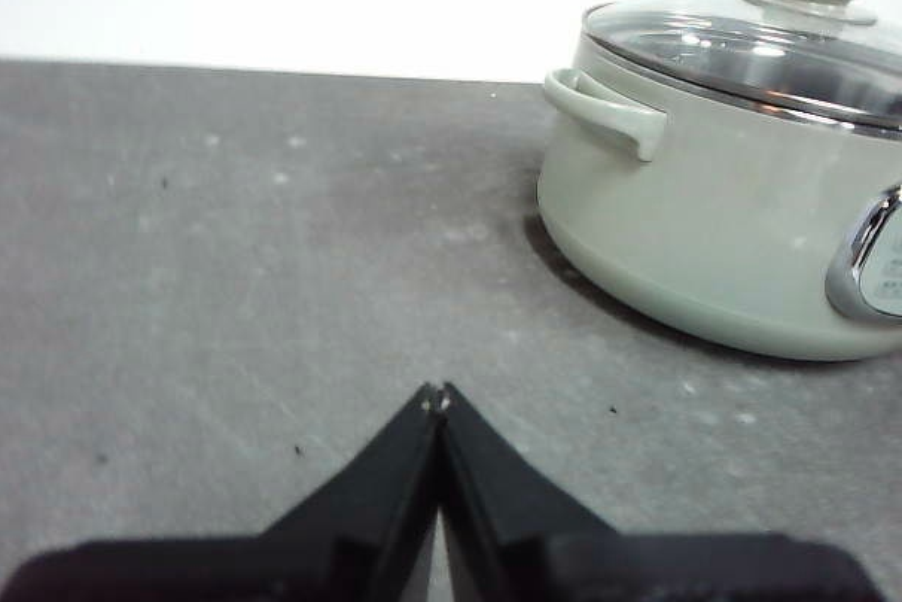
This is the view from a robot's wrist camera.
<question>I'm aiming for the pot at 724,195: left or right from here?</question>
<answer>right</answer>
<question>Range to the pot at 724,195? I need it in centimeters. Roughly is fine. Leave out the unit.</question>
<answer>31</answer>
